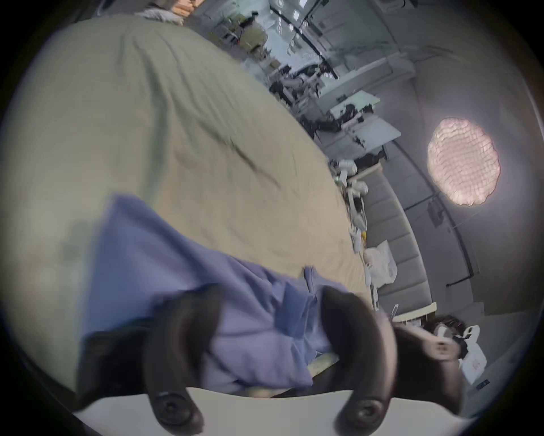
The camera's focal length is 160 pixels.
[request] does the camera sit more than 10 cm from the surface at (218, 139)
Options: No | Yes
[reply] Yes
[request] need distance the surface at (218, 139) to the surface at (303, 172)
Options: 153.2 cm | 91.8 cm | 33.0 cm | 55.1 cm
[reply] 33.0 cm
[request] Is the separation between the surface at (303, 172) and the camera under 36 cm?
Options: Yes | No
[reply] No
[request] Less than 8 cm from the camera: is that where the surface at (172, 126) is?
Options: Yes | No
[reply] No
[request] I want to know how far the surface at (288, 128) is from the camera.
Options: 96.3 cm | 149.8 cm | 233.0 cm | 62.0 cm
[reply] 62.0 cm
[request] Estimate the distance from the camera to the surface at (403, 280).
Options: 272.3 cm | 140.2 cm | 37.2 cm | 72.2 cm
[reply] 72.2 cm
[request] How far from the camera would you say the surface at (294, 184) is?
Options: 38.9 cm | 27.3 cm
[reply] 38.9 cm
